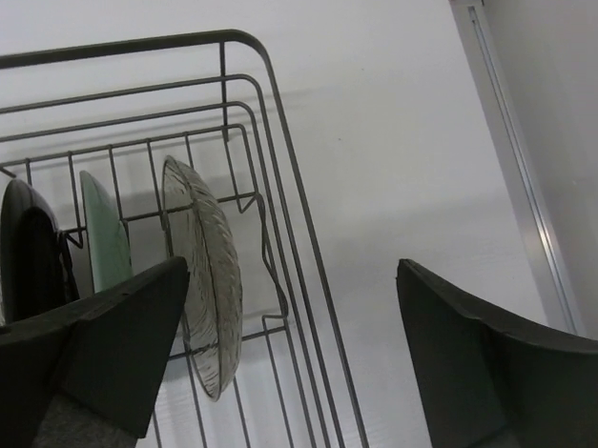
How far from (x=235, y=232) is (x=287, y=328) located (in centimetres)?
9.1

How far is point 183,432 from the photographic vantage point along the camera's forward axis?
11.25 inches

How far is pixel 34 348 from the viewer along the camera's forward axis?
0.225ft

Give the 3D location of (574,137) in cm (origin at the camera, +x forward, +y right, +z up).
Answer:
(35.8, 27.1, 8.5)

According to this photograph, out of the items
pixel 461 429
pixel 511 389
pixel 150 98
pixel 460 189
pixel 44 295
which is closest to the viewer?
pixel 511 389

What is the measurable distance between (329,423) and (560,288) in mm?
262

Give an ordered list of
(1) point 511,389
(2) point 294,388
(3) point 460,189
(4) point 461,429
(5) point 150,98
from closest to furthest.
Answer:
(1) point 511,389
(4) point 461,429
(2) point 294,388
(5) point 150,98
(3) point 460,189

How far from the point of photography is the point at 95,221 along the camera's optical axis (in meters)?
0.181

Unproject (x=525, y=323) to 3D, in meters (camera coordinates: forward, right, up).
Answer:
(0.082, 0.051, -0.022)

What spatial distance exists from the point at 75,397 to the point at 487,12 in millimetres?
507

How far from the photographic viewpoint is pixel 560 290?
1.192ft

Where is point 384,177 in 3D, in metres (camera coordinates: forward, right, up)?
(0.343, 0.079, 0.043)

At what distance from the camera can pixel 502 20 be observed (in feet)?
1.345

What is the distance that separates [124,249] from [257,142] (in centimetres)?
15.8

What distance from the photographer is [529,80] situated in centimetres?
39.5

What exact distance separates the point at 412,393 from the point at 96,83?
1.245 ft

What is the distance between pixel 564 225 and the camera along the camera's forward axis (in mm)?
378

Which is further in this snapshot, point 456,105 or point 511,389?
point 456,105

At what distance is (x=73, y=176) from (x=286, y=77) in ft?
0.664

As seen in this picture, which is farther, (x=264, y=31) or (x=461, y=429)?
(x=264, y=31)

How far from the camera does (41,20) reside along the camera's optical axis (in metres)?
0.326

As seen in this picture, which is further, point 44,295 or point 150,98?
point 150,98

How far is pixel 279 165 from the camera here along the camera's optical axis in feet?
1.088
